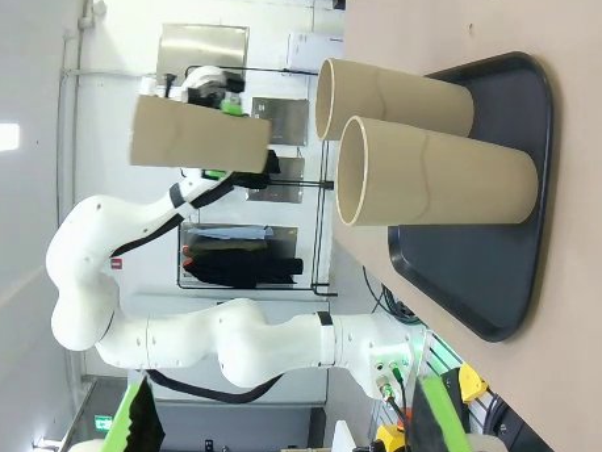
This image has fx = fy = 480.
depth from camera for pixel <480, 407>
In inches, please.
26.1 in.
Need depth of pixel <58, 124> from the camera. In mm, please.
3886 mm.
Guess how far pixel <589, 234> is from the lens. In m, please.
0.304 m.
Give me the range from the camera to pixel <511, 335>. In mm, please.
391 mm.
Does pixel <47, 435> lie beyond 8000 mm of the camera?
No.
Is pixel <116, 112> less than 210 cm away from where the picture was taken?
No.
